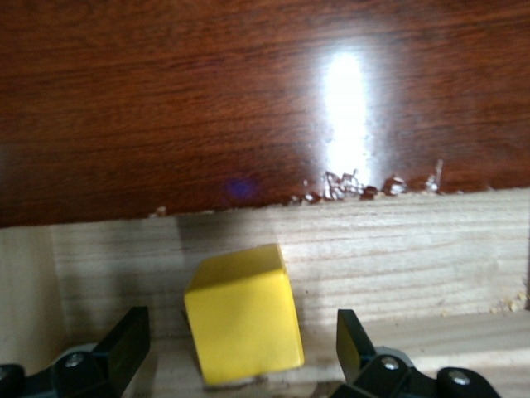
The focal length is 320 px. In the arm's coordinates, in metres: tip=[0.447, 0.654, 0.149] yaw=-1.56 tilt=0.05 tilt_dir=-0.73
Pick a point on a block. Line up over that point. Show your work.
Block: at (243, 322)
Where the gripper would land: (245, 317)
Gap right in the image ≈ -0.001 m
Gap up in the image ≈ 0.005 m
Image right, in the arm's axes = (cos(yaw), sin(yaw)) = (cos(-1.56), sin(-1.56)) = (0.011, -1.000)
Image up, in the arm's axes = (-sin(yaw), cos(yaw)) = (1.000, 0.011)
Move = gap right × image right + gap up × image up = -0.001 × (0.011, -1.000) + 0.005 × (1.000, 0.011) = (0.005, 0.001) m
Goal = tip + move = (0.447, 0.654) + (0.005, 0.001) = (0.452, 0.655) m
Length of the move = √(0.005² + 0.001²) = 0.005 m
Lined up before moving (within 0.02 m)? 0.005 < 0.02, so yes
